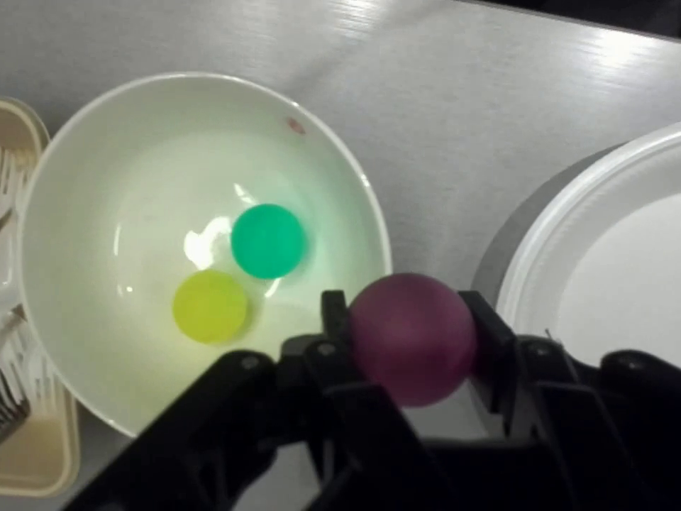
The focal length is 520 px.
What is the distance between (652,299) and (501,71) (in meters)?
0.148

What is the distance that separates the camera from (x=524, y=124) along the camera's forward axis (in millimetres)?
290

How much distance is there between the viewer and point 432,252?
0.994ft

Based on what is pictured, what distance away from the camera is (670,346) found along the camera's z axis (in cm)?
30.0

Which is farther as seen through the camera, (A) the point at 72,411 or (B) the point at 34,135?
(A) the point at 72,411

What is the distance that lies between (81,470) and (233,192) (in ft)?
0.723

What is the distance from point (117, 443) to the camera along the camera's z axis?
33.7 centimetres

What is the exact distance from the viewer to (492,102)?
290mm

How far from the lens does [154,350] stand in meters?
0.288

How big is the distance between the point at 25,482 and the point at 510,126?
0.340m

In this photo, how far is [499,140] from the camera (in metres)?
0.292

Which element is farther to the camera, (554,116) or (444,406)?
(444,406)

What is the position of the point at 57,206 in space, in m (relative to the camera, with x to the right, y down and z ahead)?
(-0.142, -0.024, 0.252)

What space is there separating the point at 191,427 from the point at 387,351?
64 millimetres

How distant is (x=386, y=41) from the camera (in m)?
0.290

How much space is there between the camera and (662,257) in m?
0.293

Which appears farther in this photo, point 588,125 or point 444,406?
point 444,406

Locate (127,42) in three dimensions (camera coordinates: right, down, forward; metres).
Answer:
(-0.126, -0.126, 0.300)

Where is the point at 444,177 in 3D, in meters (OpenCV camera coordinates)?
(0.058, -0.044, 0.297)

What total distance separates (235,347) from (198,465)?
21.4 cm

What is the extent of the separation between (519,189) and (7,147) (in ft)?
0.987
